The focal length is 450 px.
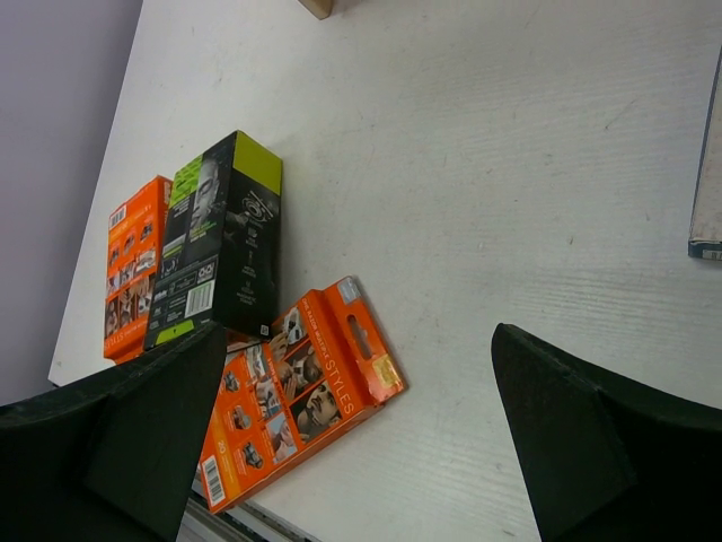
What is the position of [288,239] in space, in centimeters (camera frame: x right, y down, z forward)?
(-6.3, -2.6, 39.6)

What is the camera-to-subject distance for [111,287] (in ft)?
1.56

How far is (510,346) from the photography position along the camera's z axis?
0.13 m

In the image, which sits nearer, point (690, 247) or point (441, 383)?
point (690, 247)

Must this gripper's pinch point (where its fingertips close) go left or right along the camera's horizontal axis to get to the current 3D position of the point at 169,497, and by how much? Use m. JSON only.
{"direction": "left", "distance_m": 0.043}

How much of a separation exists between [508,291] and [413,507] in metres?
0.15

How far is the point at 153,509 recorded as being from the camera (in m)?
0.10

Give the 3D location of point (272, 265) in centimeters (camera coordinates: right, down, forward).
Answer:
(-7.2, -0.3, 37.3)

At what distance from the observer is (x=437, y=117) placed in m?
0.33

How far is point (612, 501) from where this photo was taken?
7.7cm

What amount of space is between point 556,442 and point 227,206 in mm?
307

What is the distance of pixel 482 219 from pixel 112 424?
248 mm

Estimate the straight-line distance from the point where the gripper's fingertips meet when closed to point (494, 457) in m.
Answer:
0.16

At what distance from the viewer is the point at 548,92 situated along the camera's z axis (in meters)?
0.28

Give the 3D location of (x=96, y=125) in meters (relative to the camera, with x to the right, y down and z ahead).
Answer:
(-0.432, -0.236, 0.724)

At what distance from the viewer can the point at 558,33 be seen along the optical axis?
283 millimetres

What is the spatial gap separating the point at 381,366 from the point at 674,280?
0.568 feet

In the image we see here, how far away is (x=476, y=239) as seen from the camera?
0.945 feet

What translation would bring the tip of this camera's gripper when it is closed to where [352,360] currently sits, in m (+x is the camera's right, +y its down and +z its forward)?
(-0.001, 0.044, 0.157)

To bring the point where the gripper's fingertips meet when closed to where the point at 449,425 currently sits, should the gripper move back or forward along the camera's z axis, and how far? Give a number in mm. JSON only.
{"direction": "forward", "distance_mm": 124}

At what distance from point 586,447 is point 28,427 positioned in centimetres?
9.5

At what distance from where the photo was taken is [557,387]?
9.8 centimetres

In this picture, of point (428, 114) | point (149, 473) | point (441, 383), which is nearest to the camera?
point (149, 473)

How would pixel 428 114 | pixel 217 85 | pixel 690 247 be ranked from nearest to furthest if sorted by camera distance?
pixel 690 247, pixel 428 114, pixel 217 85

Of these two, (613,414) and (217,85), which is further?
(217,85)

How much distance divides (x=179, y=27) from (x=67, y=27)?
21.0 cm

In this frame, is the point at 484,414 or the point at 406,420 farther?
the point at 406,420
